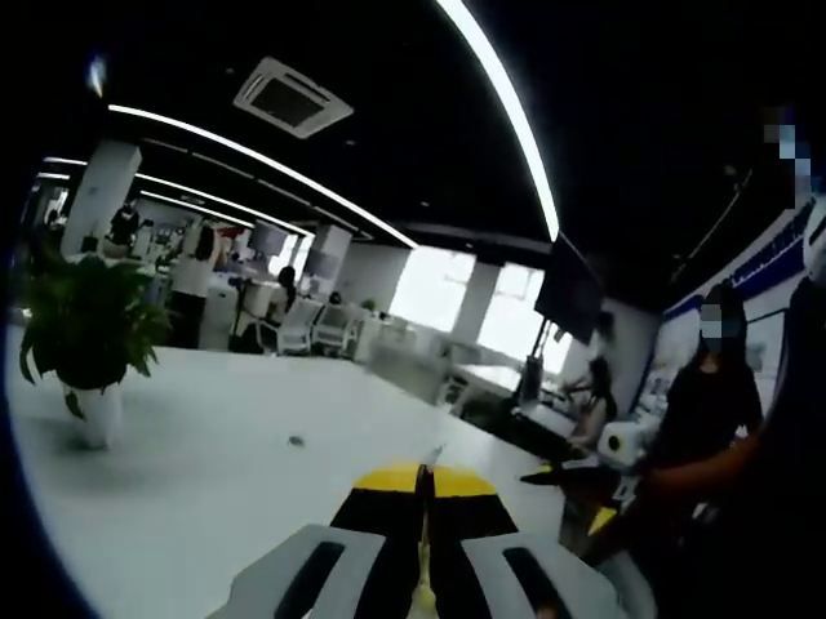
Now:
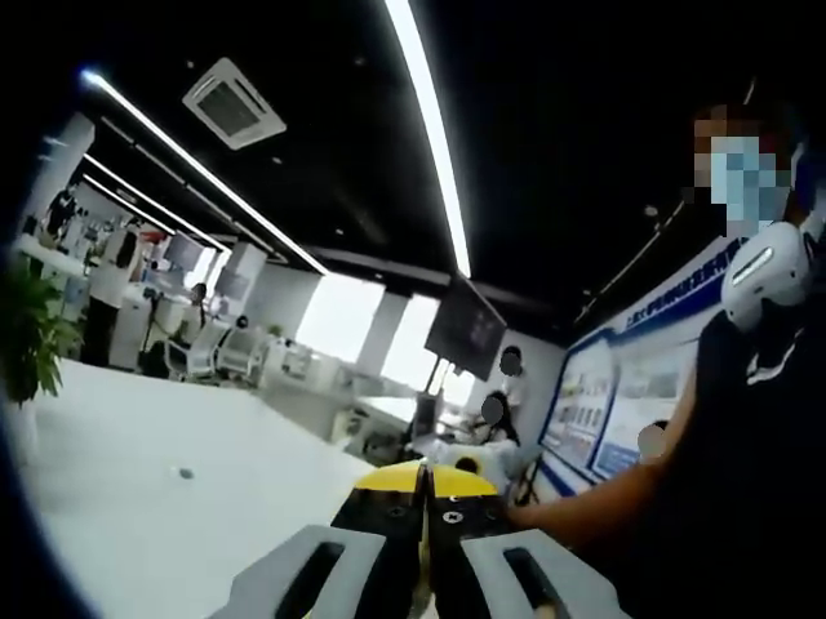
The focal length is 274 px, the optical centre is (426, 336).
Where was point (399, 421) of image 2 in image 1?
[498, 387]
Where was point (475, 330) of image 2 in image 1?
[578, 292]
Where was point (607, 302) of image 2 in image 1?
[696, 267]
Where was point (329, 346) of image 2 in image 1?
[424, 317]
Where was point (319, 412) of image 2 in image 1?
[423, 378]
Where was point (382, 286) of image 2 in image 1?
[473, 257]
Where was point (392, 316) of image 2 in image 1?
[486, 285]
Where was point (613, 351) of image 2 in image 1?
[704, 321]
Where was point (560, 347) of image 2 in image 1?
[652, 315]
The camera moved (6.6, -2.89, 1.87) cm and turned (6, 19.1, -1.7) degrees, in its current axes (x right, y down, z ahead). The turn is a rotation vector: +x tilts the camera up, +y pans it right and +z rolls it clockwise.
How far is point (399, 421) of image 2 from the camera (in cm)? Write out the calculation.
Match in image 1: (498, 387)
Lens distortion: small
Corrected for the turn = (498, 387) rotated by (-6, -19.1, 1.7) degrees = (404, 416)
Parallax in x = 404 − 399 = 5 px, too small to triangulate
Estimated depth ≈ 221.6 cm
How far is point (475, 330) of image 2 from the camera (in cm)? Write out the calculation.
Match in image 1: (578, 292)
Lens distortion: too large to triangulate
Estimated depth ≈ 127.4 cm
